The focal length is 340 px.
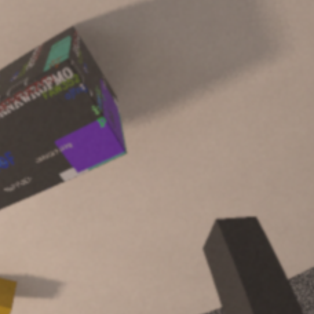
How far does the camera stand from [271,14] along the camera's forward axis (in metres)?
0.210

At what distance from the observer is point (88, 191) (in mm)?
267

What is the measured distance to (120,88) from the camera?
221mm

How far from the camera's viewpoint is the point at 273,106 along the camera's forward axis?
0.826ft

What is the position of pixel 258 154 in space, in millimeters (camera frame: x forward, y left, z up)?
(276, -86, 1)

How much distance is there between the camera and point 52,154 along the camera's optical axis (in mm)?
160

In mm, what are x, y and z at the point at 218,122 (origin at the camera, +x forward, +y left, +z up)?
(250, -47, 26)

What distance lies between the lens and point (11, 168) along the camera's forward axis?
160 mm

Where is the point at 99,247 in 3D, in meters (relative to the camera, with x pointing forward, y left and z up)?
(0.308, 0.052, -0.086)

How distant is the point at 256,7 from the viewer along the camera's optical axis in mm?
205

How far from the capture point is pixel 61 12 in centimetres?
18.4

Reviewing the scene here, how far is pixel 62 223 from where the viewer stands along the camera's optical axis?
283 millimetres
